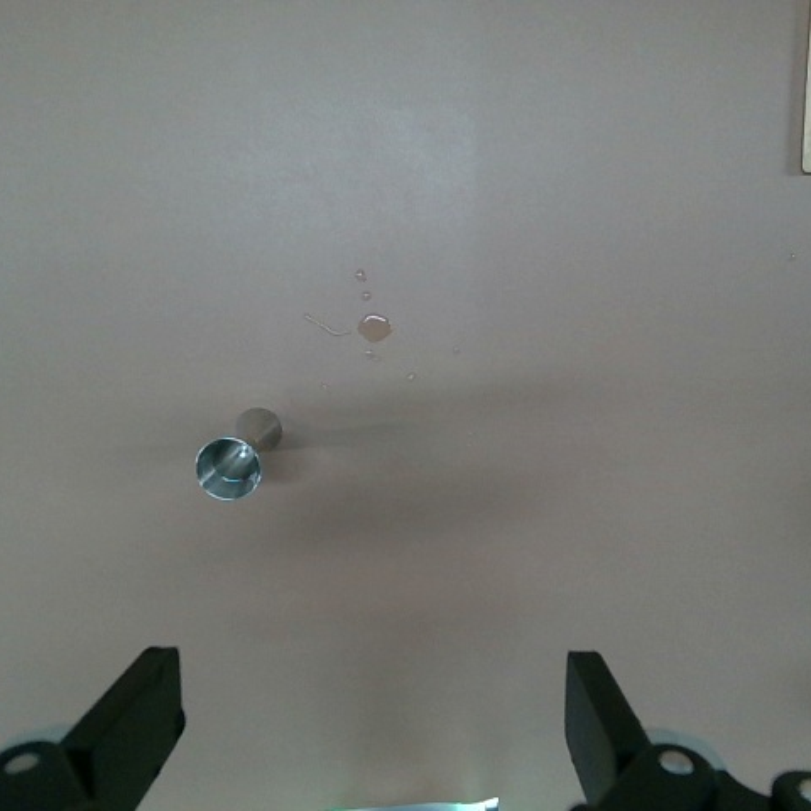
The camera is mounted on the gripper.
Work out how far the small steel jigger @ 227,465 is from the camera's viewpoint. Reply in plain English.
Looks like 49.5 centimeters.
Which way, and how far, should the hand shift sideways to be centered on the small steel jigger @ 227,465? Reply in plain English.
13.4 centimeters to the left.
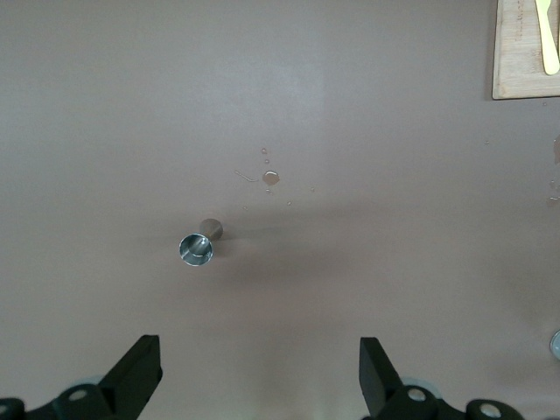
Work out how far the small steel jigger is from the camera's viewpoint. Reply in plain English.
Looks like 50.2 centimeters.
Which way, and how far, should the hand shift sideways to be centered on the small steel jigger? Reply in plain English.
11.9 centimeters to the left.
